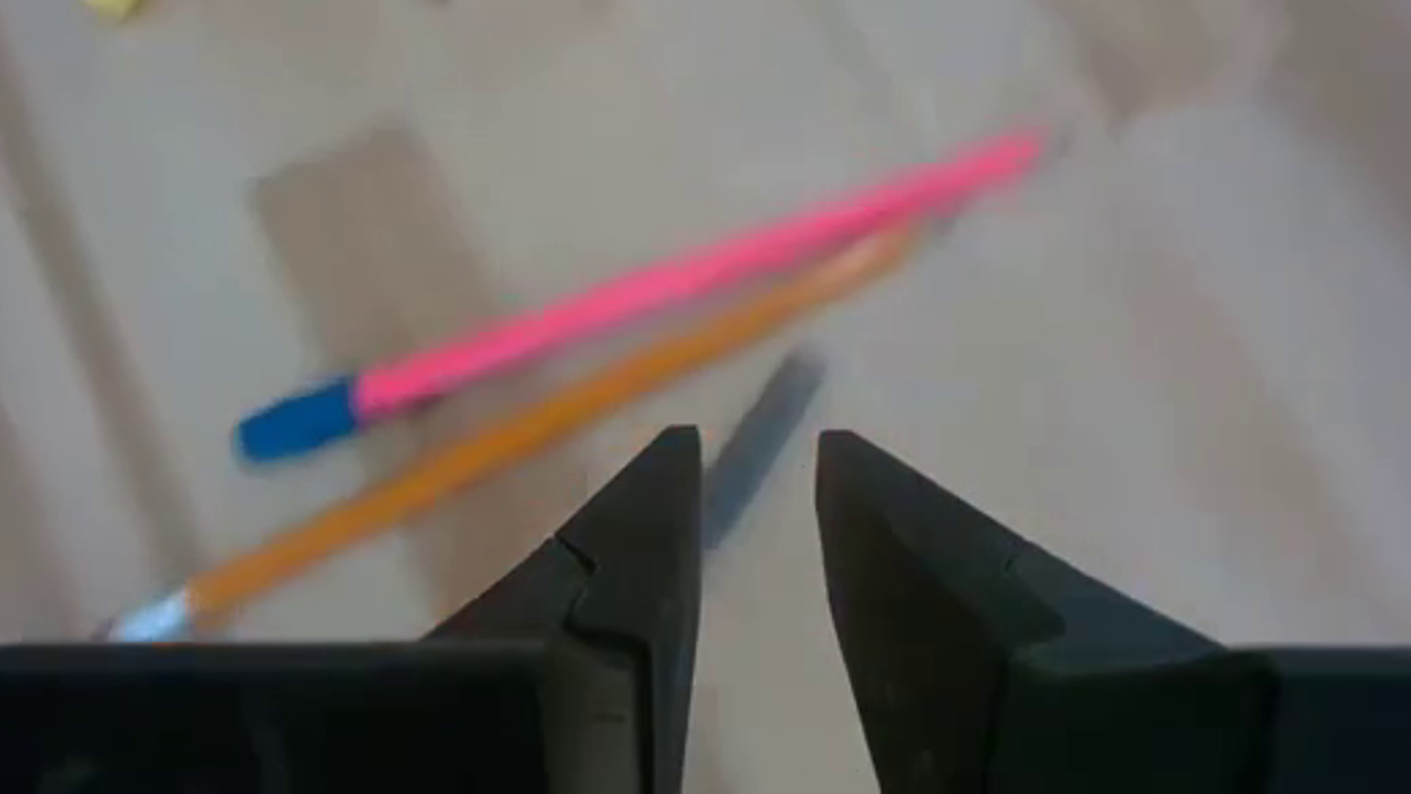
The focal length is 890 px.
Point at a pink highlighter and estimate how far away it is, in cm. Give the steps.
Pixel: (314, 417)
Edge pixels: (237, 446), (1041, 144)
Size in pixels = sqrt((1041 - 237)**2 + (446 - 144)**2) = 859 px
True size ~ 17.9 cm
Depth = focal length * true size / size in pixels = 890 * 17.9 / 859 = 18.5 cm
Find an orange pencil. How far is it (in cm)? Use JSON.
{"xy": [235, 580], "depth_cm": 17.1}
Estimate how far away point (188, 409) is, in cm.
17.7
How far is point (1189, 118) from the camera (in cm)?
19.5
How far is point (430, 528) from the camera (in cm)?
17.4
